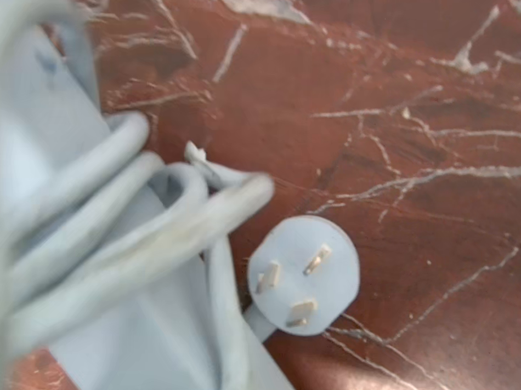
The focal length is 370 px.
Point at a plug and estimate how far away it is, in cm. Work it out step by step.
Location: (305, 270)
Opposite edges: (264, 316), (344, 232)
Apparent size = √((344 - 264)² + (316 - 232)²) = 116 px
Actual size ≈ 4.1 cm
Distance from the camera = focal length · actual size / apparent size = 370 · 4.1 / 116 = 13.1 cm
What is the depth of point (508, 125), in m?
0.121
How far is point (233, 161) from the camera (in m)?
0.139
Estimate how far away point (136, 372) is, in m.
0.083
